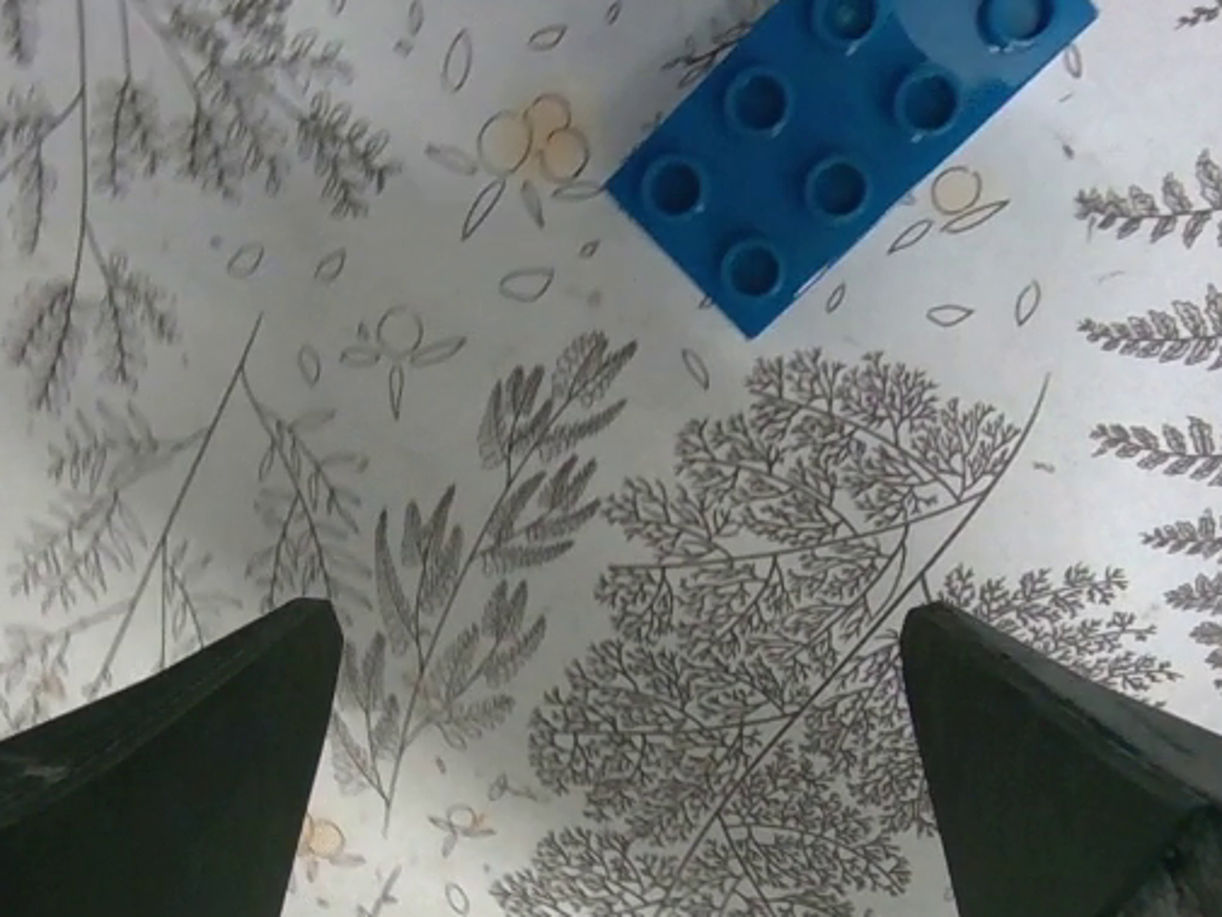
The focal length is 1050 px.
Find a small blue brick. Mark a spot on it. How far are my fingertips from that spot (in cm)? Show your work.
Where the fingertips would meet: pixel (619, 630), depth ≈ 14.9 cm
Small blue brick: pixel (932, 10), depth ≈ 13.9 cm
Forward = object depth - fingertip depth = 13.9 - 14.9 = -1.0 cm
Right of the fingertips ≈ 4.2 cm
Down from the fingertips ≈ -8.4 cm
Distance = √(forward² + right² + down²) = √((-1.0)² + 4.2² + (-8.4)²) = 9.4 cm
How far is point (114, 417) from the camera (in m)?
0.192
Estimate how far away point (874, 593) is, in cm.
18.6
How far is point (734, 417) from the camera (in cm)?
17.9
